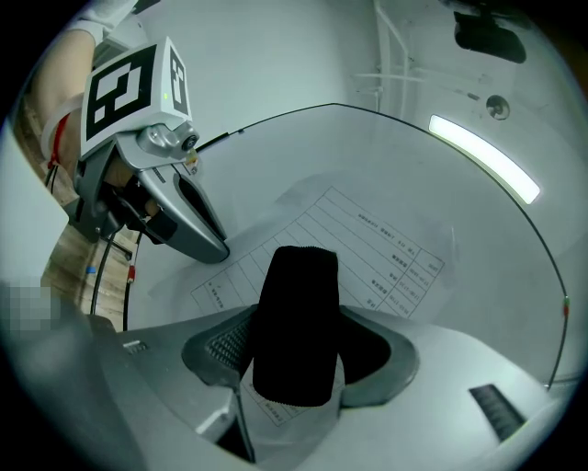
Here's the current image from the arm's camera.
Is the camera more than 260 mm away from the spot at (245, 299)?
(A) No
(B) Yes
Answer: A
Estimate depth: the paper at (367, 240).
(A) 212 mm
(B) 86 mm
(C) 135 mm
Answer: C
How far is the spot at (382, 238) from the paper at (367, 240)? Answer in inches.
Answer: 0.7 in
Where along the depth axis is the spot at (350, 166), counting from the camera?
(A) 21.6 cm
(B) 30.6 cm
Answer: A
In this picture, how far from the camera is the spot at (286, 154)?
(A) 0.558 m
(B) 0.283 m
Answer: B
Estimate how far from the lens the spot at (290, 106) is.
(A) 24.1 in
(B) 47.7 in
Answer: A
